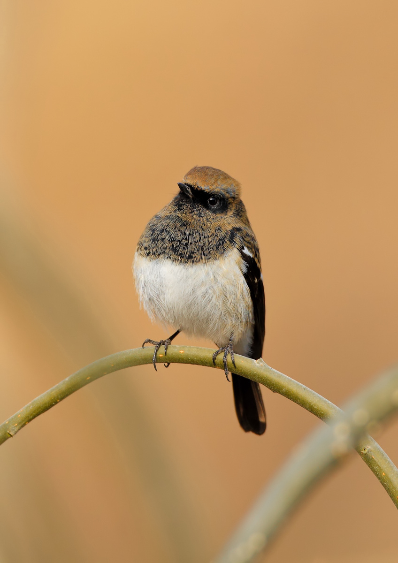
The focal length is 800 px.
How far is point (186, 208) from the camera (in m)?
0.374
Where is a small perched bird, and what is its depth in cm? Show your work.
Position in the image: (207, 276)
Opposite edges: (185, 177), (245, 429)
Apparent size = sqrt((245 - 185)**2 + (429 - 177)**2) = 259 px
Actual size ~ 12.2 cm
Distance = focal length * actual size / apparent size = 800 * 12.2 / 259 = 37.7 cm
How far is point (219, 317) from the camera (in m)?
0.376
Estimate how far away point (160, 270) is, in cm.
36.4
